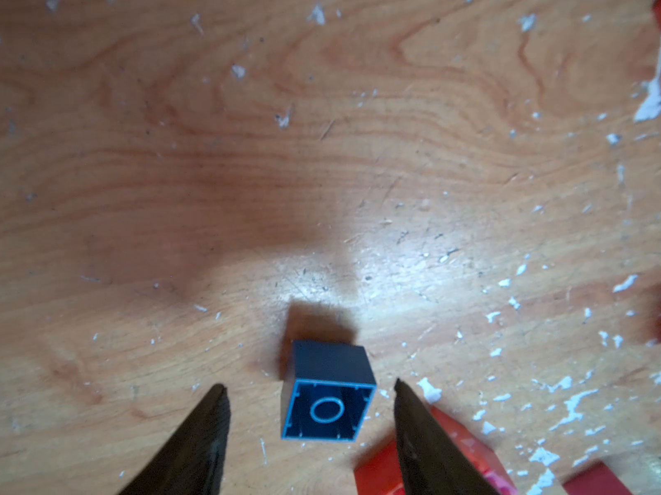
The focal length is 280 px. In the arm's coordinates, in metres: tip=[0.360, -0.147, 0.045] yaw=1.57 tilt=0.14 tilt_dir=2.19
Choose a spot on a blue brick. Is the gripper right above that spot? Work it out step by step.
Blue brick: at (328, 385)
Going straight down, the gripper lands at: (303, 367)
Gap right in the image ≈ 0.010 m
Gap up in the image ≈ -0.010 m
Image right, in the arm's axes = (cos(yaw), sin(yaw)) = (cos(1.57), sin(1.57)) = (0.001, 1.000)
Image up, in the arm's axes = (-sin(yaw), cos(yaw)) = (-1.000, 0.001)
Move = gap right · image right + gap up · image up = 0.010 · (0.001, 1.000) + (-0.010) · (-1.000, 0.001) = (0.010, 0.010) m
Goal = tip + move = (0.360, -0.147) + (0.010, 0.010) = (0.370, -0.137) m
Distance to move = √(0.010² + 0.010²) = 0.014 m
Lined up (within 0.02 m)? 0.014 < 0.02, so yes
